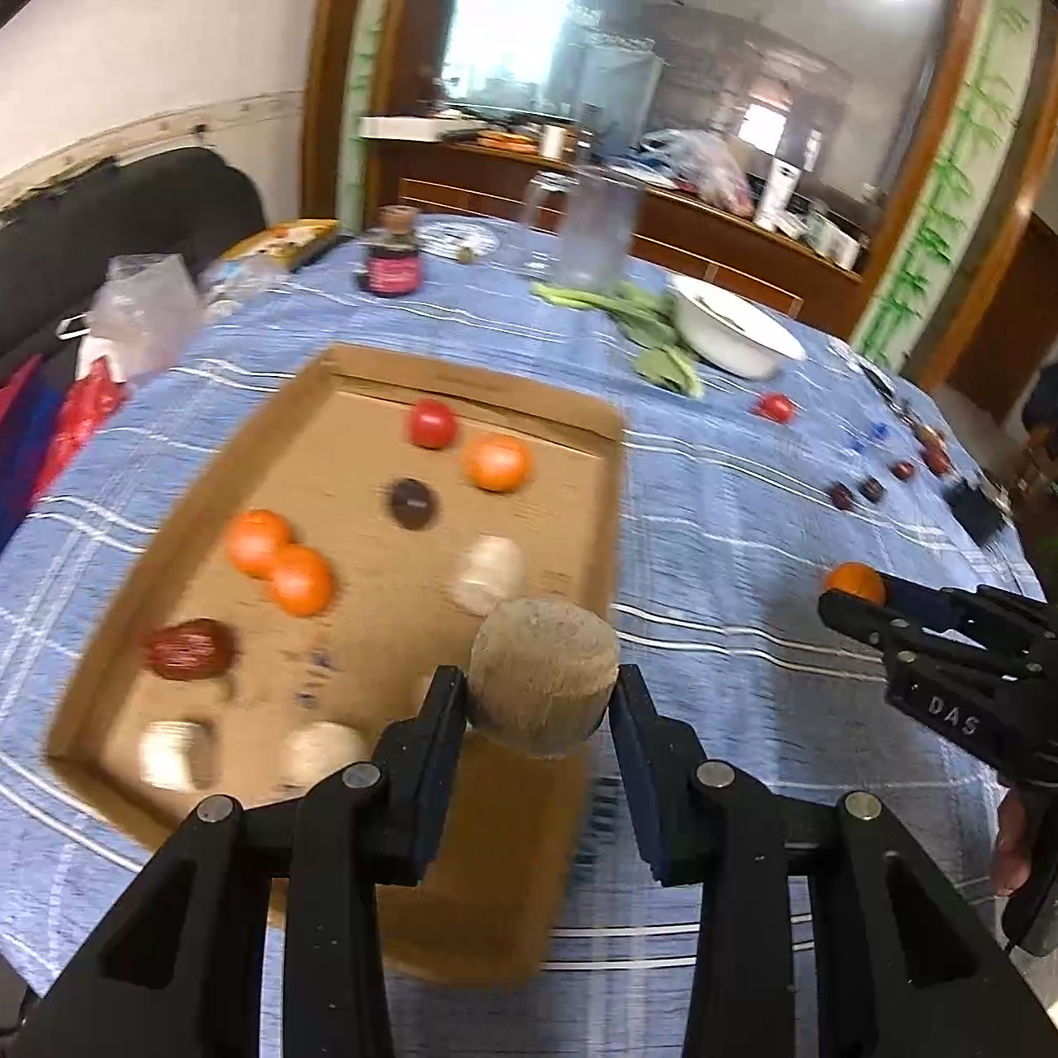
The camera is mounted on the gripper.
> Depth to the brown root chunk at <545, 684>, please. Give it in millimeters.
roughly 102 mm
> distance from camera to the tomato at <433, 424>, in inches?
roughly 11.2 in
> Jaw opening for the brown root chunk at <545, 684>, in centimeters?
roughly 3.2 cm
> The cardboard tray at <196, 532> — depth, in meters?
roughly 0.211 m
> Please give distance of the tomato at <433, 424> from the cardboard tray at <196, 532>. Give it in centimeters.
roughly 14.8 cm
